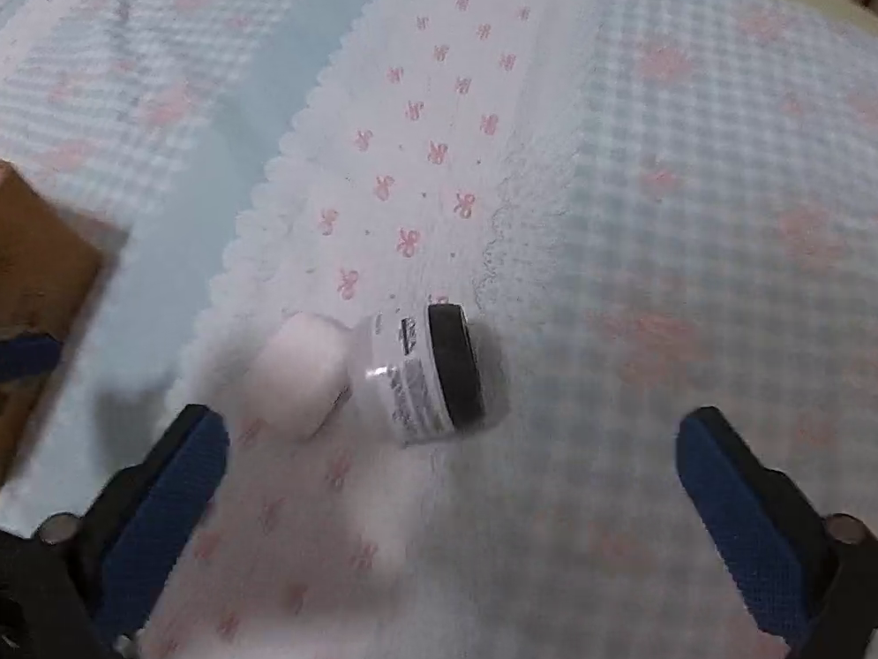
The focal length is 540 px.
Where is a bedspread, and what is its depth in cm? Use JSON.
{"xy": [689, 191], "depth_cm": 28.3}
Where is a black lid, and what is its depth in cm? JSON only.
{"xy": [454, 354], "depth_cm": 20.2}
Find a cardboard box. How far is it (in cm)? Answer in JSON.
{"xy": [22, 270], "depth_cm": 22.9}
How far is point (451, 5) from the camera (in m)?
0.39
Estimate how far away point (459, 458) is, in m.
0.22
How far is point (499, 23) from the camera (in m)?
0.37
